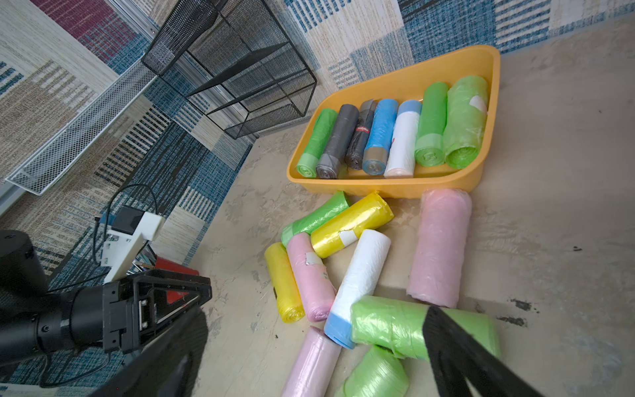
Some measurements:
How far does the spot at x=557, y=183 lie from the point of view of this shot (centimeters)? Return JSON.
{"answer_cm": 26.4}
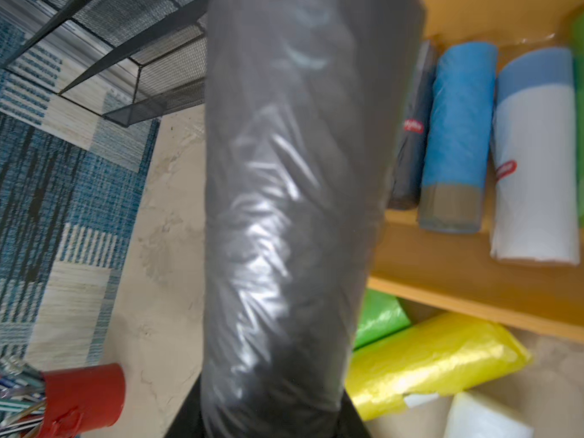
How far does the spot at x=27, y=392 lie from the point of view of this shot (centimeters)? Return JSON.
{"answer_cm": 35.4}
